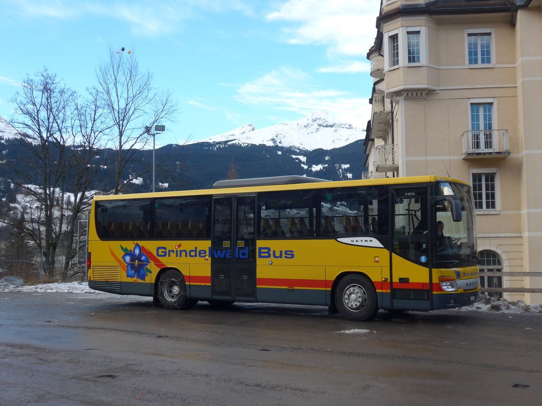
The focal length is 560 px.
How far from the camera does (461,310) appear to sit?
13.8 m

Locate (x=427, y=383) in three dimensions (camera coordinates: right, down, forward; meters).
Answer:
(1.90, 2.19, 6.78)

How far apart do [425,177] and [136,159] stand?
95.0 feet

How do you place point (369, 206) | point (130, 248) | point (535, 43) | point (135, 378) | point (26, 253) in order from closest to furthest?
point (135, 378) < point (369, 206) < point (130, 248) < point (535, 43) < point (26, 253)

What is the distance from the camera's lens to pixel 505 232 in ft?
93.2

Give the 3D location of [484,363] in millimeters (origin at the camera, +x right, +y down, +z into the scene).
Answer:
(3009, 2270, 7871)

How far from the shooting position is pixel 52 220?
36.8 meters

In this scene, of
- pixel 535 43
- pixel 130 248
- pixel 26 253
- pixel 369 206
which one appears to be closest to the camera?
pixel 369 206

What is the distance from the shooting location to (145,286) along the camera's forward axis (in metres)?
15.5

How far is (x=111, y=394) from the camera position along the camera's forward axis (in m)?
6.46

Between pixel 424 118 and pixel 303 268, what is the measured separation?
18621 millimetres

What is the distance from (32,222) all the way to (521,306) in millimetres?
32030

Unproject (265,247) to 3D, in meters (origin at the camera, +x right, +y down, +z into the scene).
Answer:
(-0.13, 1.09, 13.57)

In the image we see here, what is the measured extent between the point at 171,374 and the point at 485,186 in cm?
2515

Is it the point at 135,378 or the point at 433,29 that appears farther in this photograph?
the point at 433,29

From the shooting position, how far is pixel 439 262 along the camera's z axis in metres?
11.3

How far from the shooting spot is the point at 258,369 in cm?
766

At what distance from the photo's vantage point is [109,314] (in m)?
14.1

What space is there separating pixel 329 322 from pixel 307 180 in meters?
3.58

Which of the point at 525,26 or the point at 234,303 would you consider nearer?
the point at 234,303

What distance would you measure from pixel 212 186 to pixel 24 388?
28.4 feet

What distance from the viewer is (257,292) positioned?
13.6m
